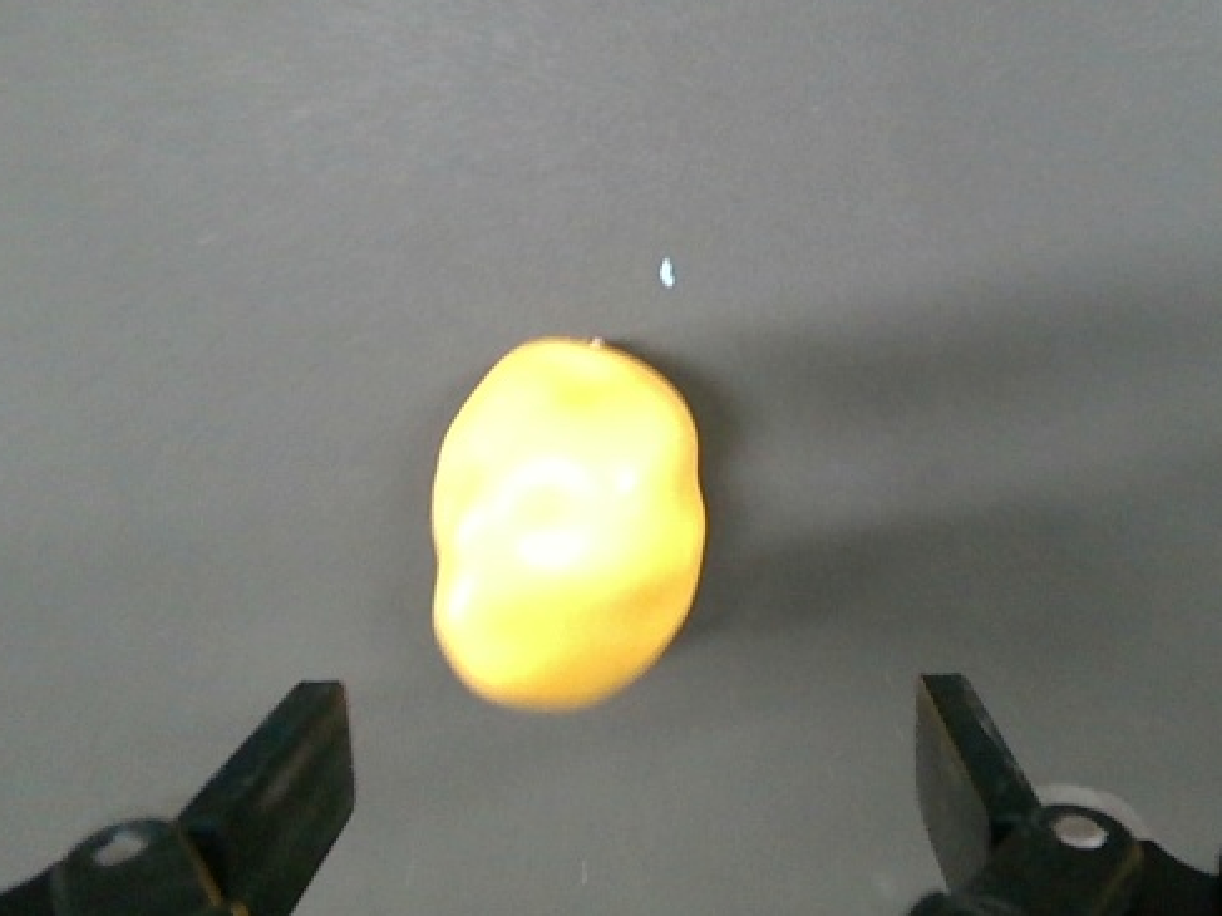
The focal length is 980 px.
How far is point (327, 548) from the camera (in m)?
0.284
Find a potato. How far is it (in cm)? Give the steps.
Position in the image: (568, 523)
Opposite edges: (569, 340), (569, 708)
Size in pixels = 708 - 340 = 368 px
Real size: about 9.4 cm
Distance from the camera = focal length * real size / size in pixels = 980 * 9.4 / 368 = 25.0 cm
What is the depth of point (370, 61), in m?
0.260
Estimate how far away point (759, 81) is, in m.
0.259
